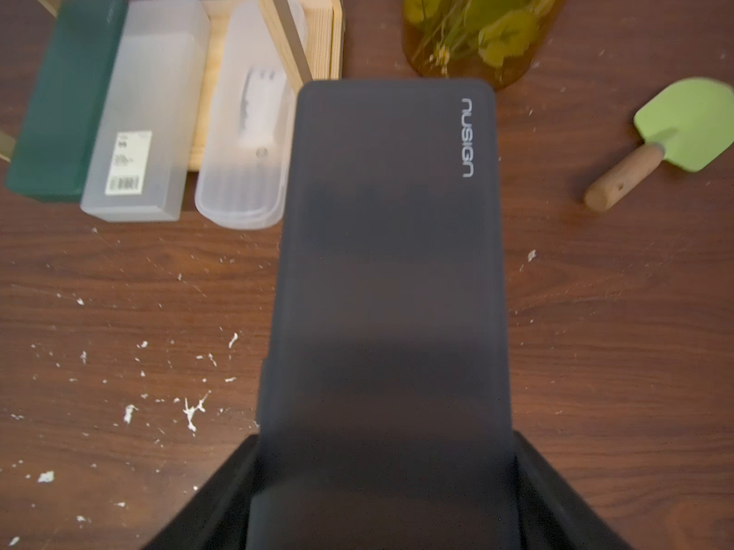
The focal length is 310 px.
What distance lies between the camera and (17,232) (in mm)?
328

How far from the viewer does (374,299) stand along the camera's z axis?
97mm

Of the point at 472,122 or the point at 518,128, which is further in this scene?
the point at 518,128

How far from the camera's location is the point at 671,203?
0.916 ft

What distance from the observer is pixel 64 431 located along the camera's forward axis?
275mm

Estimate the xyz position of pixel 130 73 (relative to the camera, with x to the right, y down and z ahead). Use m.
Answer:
(-0.237, -0.188, 0.307)

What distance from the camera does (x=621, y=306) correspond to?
0.262m

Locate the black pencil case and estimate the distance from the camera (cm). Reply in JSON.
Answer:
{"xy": [391, 247], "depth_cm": 9.7}

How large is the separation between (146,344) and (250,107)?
22.9cm

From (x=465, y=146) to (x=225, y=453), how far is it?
28.3 centimetres

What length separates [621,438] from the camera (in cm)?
24.0

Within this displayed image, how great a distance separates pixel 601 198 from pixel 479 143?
217mm

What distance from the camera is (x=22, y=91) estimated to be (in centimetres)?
37.4

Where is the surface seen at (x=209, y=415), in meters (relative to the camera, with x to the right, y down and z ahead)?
(-0.136, 0.114, 0.267)

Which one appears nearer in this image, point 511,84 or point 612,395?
point 612,395

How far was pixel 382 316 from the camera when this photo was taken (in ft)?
0.316

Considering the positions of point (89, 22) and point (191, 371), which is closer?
point (191, 371)
